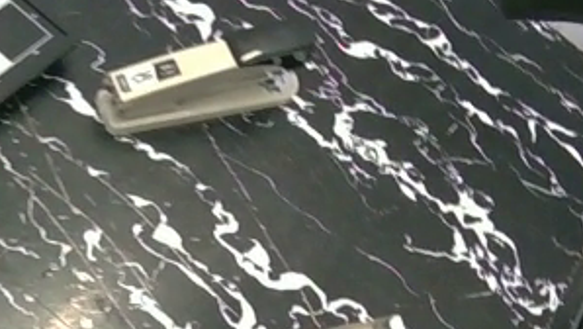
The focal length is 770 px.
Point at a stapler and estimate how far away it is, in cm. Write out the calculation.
Location: (237, 75)
Edge pixels: (96, 105), (308, 56)
Size in the image = √((308 − 96)² + (105 − 56)²) = 218 px
Real size ≈ 14.8 cm
Depth = focal length × real size / size in the image = 770 × 14.8 / 218 = 52.3 cm
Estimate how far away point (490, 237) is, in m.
0.573
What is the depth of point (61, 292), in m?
0.454
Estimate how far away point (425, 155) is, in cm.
58.5
